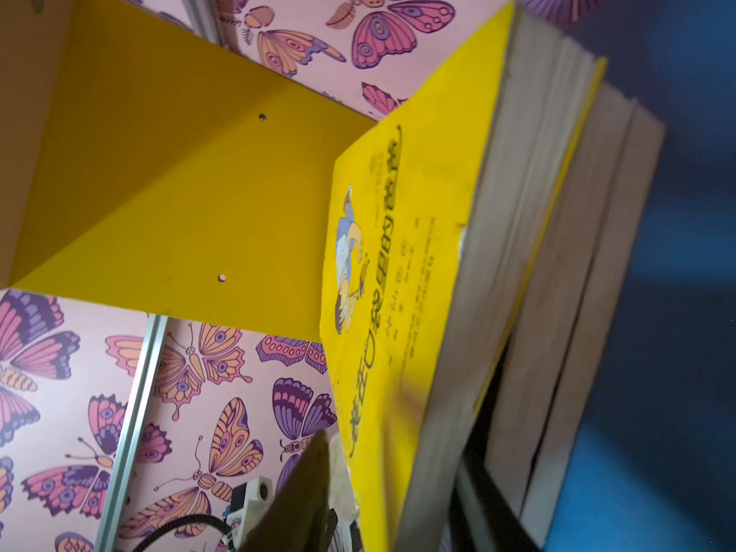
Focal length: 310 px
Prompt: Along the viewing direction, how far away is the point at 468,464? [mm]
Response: 76

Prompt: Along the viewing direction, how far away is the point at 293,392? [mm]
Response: 720

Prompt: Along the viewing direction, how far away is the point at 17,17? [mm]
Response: 179

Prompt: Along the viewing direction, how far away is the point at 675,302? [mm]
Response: 82

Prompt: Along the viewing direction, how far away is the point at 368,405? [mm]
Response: 107

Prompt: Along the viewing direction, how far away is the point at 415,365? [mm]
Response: 76

